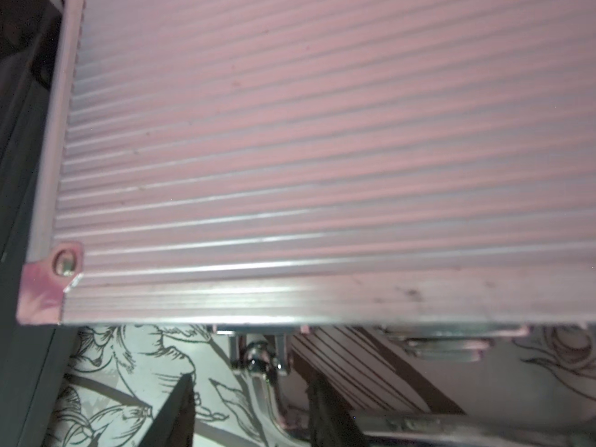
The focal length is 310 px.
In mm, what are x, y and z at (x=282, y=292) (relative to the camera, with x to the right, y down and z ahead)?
(-3, 13, 61)

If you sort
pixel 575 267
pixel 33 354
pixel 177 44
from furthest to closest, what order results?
pixel 33 354, pixel 177 44, pixel 575 267

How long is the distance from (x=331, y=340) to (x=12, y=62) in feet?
0.449

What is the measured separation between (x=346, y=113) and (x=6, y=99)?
0.334 feet

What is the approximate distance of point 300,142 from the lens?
0.068 meters

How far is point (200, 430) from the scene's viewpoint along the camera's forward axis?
0.384 feet

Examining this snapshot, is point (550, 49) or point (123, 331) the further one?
point (123, 331)

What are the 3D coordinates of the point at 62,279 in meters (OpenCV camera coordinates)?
(-0.059, 0.013, 0.068)

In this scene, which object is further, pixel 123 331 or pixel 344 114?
pixel 123 331

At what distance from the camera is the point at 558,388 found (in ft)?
0.349

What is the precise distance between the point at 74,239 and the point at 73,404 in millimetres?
103

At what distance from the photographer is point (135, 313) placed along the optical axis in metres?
0.064

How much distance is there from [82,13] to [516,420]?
18.1cm

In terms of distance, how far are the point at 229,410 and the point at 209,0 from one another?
131mm

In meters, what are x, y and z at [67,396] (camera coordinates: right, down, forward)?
(-0.107, 0.075, 0.128)

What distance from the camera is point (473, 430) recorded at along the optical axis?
102mm

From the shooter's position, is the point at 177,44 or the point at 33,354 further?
the point at 33,354

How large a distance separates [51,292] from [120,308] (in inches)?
0.81

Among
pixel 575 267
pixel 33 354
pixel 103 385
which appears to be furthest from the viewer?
pixel 103 385

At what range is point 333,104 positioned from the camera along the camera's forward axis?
0.227 feet

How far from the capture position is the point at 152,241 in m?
0.067

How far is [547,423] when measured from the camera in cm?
10.4

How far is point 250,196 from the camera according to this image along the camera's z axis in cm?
6.7
